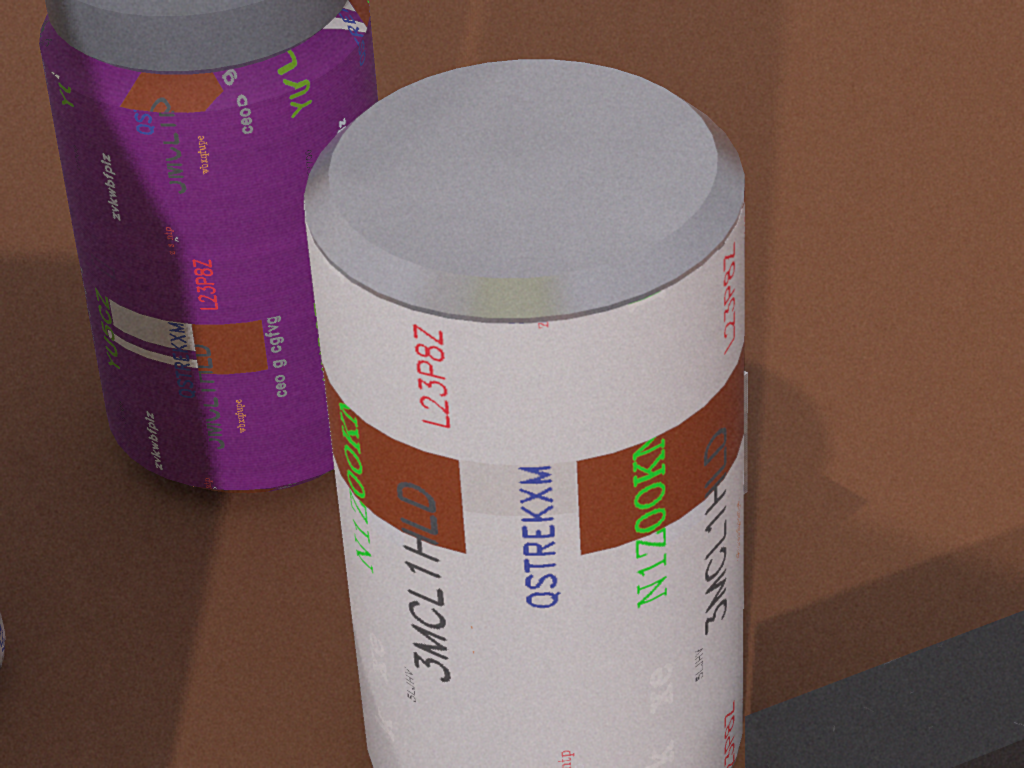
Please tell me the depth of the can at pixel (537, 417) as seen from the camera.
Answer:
15.6 inches
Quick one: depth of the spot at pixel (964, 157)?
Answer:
24.4 inches
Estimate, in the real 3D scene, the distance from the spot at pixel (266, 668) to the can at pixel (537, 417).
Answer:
4.9 inches
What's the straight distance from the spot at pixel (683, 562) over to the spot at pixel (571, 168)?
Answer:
2.6 inches
